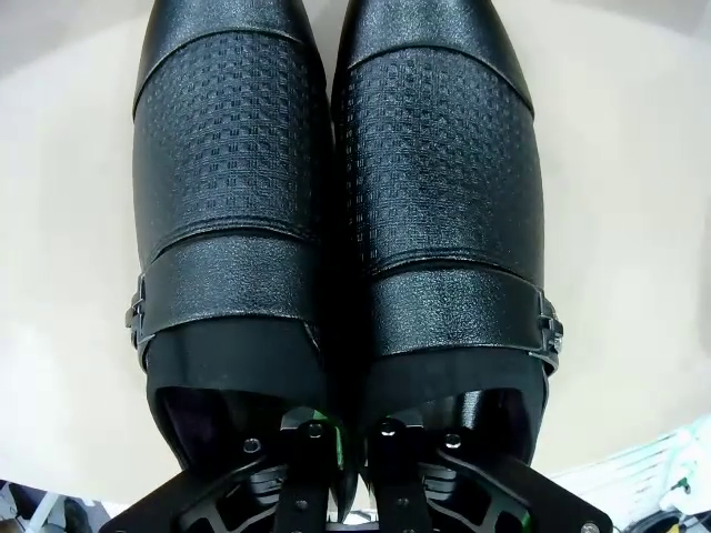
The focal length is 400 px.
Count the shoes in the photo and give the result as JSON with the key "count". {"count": 2}
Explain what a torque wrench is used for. A torque wrench is used to tighten a bolt or nut to a specific torque.
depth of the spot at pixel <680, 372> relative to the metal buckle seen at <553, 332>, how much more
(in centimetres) approximately 11.2 cm
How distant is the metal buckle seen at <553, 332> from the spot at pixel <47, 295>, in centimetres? approximately 25.2 cm
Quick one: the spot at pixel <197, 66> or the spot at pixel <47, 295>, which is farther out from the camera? the spot at pixel <47, 295>
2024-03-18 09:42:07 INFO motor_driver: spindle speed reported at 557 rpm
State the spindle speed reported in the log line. The reported spindle speed was 557 rpm.
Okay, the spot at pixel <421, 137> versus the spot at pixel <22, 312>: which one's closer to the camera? the spot at pixel <421, 137>
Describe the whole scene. A pair of black shoes with textured uppers and side buckles rests side by side on a pale, plain surface. Black mechanical gripper parts with screws reach in from the bottom edge, near the shoe openings. Some blurry clutter shows in the lower corners.
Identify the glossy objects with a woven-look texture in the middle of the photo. They are a pair of black slip-on dress shoes.
